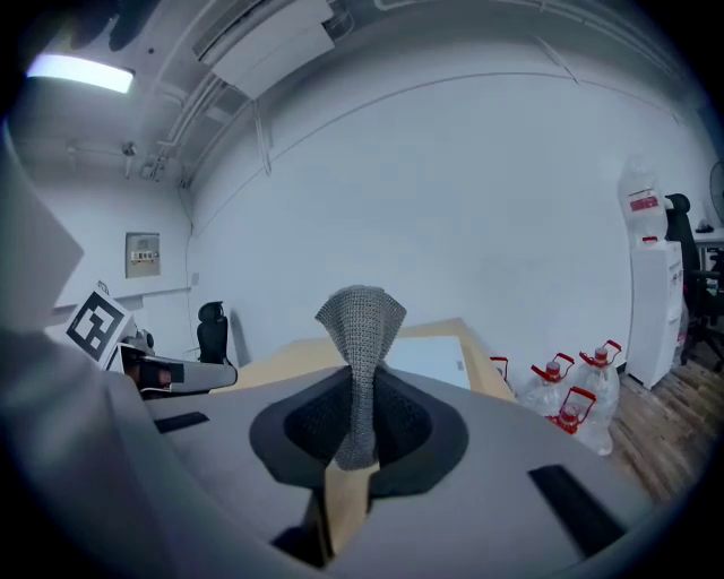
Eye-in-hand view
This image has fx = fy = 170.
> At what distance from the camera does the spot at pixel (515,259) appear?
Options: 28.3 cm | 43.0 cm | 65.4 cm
65.4 cm
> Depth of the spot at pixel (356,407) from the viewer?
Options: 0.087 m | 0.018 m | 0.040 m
0.087 m
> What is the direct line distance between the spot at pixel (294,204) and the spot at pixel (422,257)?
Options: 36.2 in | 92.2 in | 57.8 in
36.2 in
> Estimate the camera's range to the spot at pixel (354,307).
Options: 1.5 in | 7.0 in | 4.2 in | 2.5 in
4.2 in
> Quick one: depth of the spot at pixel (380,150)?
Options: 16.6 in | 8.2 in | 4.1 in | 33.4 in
33.4 in
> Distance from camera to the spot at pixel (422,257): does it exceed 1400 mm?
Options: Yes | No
No
